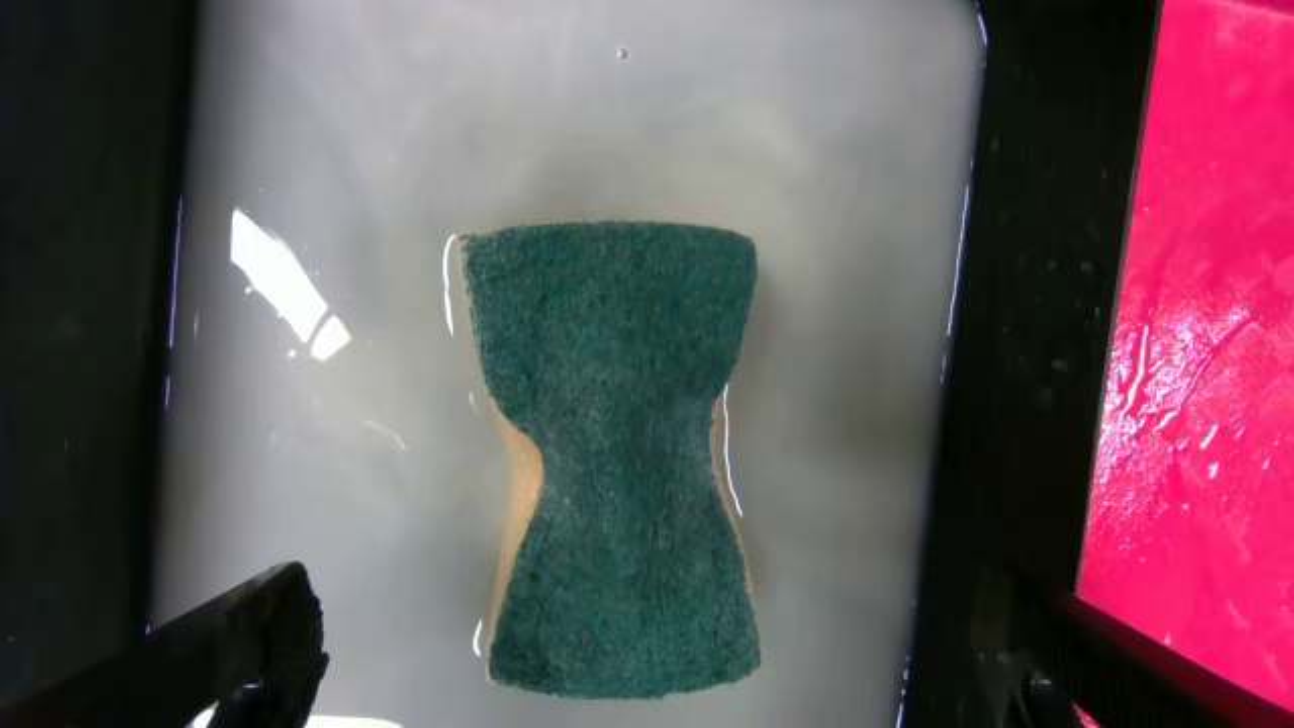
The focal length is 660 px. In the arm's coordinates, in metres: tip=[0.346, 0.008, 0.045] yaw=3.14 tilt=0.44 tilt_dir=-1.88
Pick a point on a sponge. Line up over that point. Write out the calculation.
Sponge: pixel (609, 300)
Spot straight below the gripper: (621, 542)
Offset right in the image: about -0.003 m
Offset up in the image: about 0.044 m
Image right, in the arm's axes = (cos(yaw), sin(yaw)) = (cos(3.14), sin(3.14)) = (-1.000, 0.002)
Image up, in the arm's axes = (-sin(yaw), cos(yaw)) = (-0.002, -1.000)
Move = offset right * image right + offset up * image up = -0.003 * (-1.000, 0.002) + 0.044 * (-0.002, -1.000) = (0.003, -0.044) m
Goal = tip + move = (0.346, 0.008) + (0.003, -0.044) = (0.349, -0.036) m
Distance to move = sqrt(0.003^2 + (-0.044)^2) = 0.044 m
Lined up already (within 0.02 m)? 0.044 >= 0.02, so no
